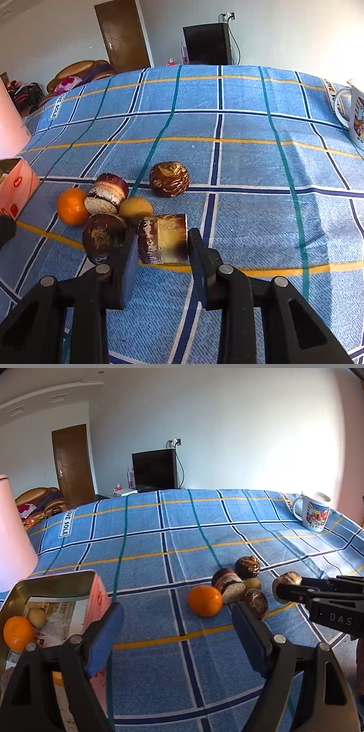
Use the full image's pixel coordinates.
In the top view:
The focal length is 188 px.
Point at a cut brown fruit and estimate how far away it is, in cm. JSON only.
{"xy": [107, 193], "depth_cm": 15.1}
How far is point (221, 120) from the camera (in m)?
0.253
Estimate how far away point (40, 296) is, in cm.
5.3
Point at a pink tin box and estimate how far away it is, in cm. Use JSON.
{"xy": [8, 194], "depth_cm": 18.3}
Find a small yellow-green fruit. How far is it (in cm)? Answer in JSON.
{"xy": [135, 208], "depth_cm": 14.3}
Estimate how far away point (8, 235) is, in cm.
9.5
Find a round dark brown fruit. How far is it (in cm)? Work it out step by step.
Location: (169, 178)
Opposite edges: (149, 181), (189, 177)
Size in the image = √((189 − 149)² + (181 − 177)²) = 40 px
True size ≈ 3.7 cm
Depth = focal length × true size ÷ size in the image = 188 × 3.7 ÷ 40 = 17.4 cm
